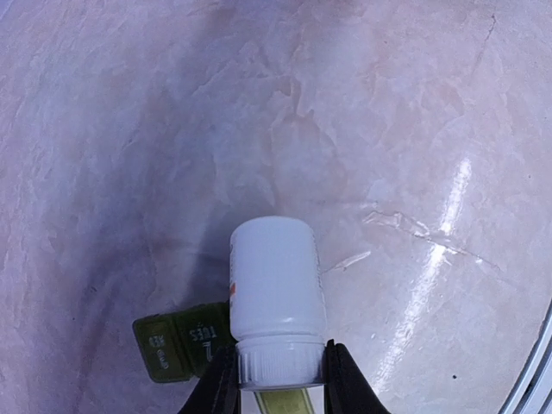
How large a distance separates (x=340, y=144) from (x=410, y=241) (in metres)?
0.07

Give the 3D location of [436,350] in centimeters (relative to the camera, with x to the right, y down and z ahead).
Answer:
(9.5, 8.5, 15.1)

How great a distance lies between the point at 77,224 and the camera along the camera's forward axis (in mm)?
193

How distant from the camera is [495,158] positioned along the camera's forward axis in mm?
156

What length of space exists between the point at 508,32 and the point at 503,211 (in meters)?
0.14

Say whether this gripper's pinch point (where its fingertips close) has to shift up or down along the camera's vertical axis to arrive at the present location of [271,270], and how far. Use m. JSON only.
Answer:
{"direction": "up", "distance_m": 0.031}

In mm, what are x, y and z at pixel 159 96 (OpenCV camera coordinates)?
(-82, -77, 192)

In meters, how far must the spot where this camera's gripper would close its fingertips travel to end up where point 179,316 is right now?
0.08

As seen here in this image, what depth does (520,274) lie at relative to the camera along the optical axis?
147 mm

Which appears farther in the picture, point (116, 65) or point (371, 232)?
point (116, 65)

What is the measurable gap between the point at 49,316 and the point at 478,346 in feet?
1.03

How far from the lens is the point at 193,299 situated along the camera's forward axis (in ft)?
0.57

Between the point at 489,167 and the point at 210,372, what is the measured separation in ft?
0.61

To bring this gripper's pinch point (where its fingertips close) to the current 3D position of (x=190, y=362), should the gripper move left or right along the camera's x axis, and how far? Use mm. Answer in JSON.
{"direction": "left", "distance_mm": 48}

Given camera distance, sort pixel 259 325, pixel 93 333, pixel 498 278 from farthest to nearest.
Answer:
pixel 93 333
pixel 498 278
pixel 259 325

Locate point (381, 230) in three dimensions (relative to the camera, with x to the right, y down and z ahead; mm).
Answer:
(58, 13, 164)

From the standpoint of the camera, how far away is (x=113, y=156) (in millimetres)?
193

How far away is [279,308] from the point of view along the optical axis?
87 millimetres

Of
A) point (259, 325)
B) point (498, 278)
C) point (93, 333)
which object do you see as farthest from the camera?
point (93, 333)

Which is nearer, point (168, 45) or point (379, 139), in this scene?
point (379, 139)

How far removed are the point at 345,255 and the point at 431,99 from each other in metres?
0.11

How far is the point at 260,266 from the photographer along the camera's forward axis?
0.315 ft

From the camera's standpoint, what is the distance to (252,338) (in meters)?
0.09

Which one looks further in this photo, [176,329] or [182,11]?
[182,11]

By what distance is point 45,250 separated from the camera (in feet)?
0.64

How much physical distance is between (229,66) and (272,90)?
0.04m

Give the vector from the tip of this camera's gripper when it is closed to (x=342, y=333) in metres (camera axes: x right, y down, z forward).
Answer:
(0.036, 0.021, 0.067)
